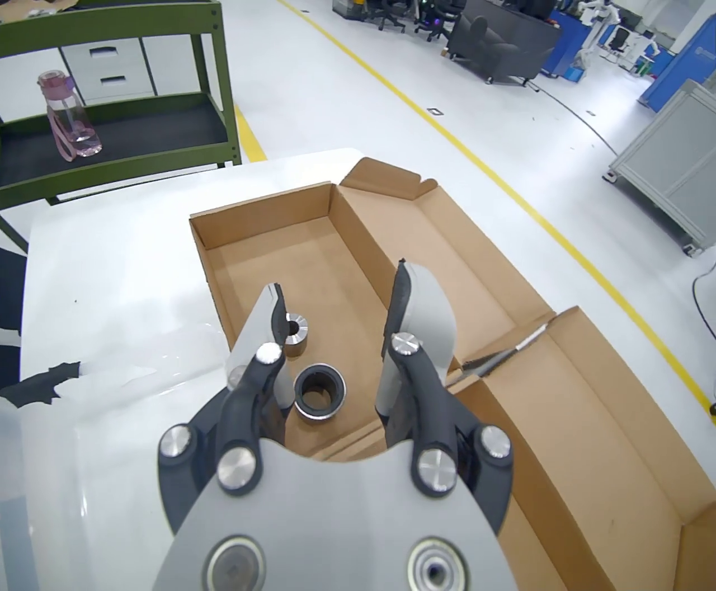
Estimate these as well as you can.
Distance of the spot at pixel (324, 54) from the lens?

around 2.366 m

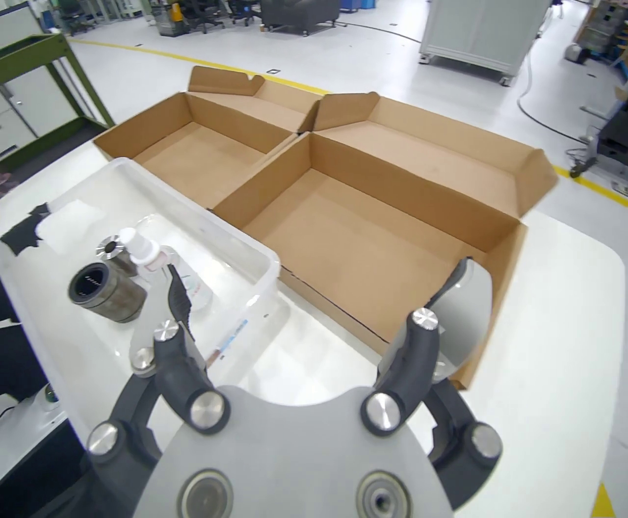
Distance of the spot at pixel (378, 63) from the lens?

around 2.134 m

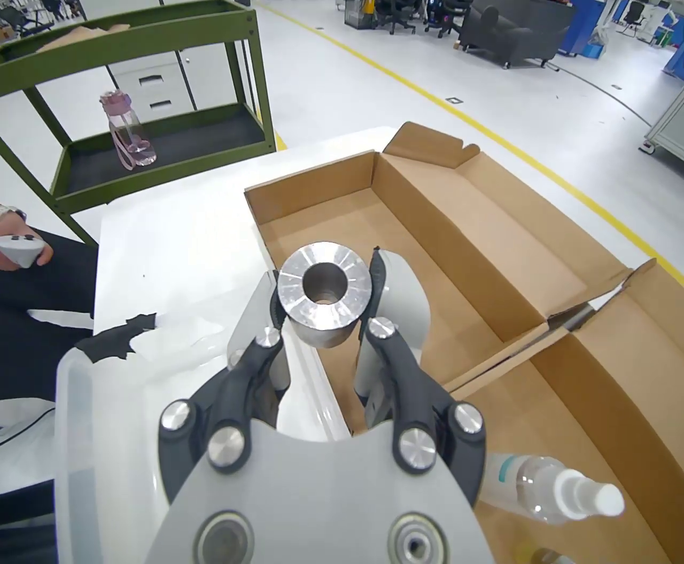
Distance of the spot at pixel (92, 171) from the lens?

around 0.783 m

